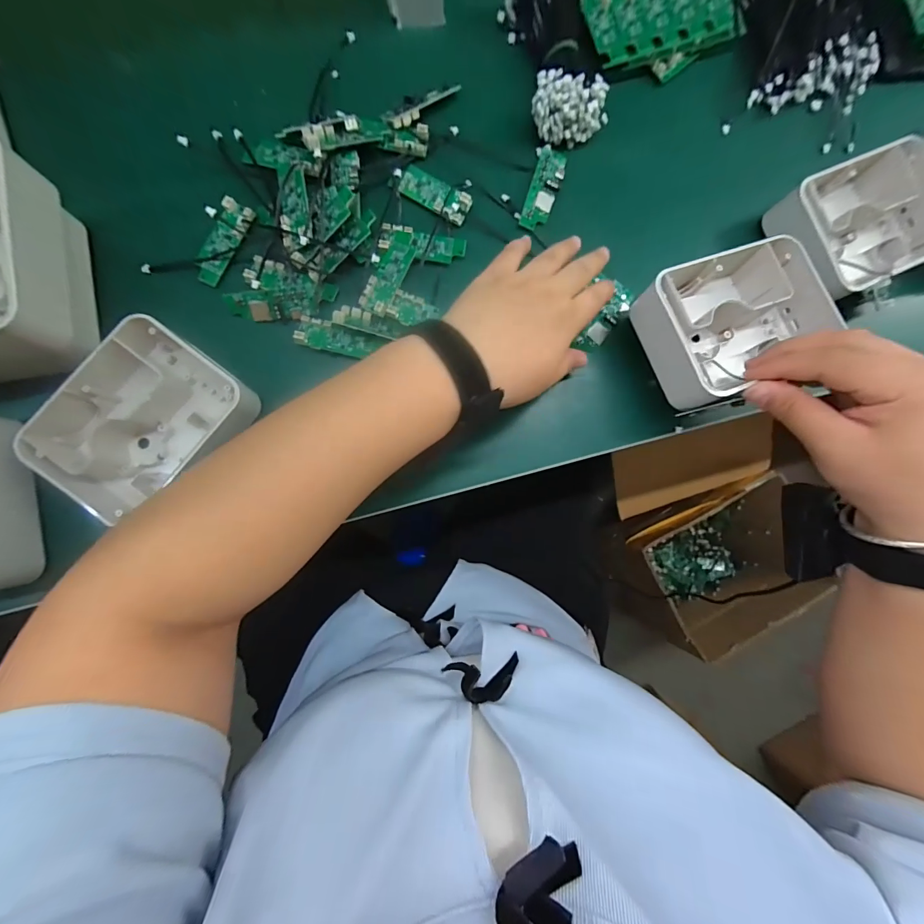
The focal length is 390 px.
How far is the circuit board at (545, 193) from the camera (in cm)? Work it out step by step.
Edge pixels: (555, 150), (531, 230)
True size ≈ 7.2 cm
Size in pixels = sqrt((555 - 531)^2 + (230 - 150)^2) = 84 px
Distance = focal length * true size / size in pixels = 390 * 7.2 / 84 = 33.4 cm
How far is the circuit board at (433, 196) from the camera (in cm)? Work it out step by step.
Edge pixels: (394, 174), (468, 212)
True size ≈ 6.9 cm
Size in pixels = sqrt((468 - 394)^2 + (212 - 174)^2) = 83 px
Distance = focal length * true size / size in pixels = 390 * 6.9 / 83 = 32.4 cm
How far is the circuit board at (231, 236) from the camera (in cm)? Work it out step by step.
Edge pixels: (241, 204), (200, 281)
True size ≈ 7.1 cm
Size in pixels = sqrt((241 - 200)^2 + (281 - 204)^2) = 87 px
Distance = focal length * true size / size in pixels = 390 * 7.1 / 87 = 31.8 cm
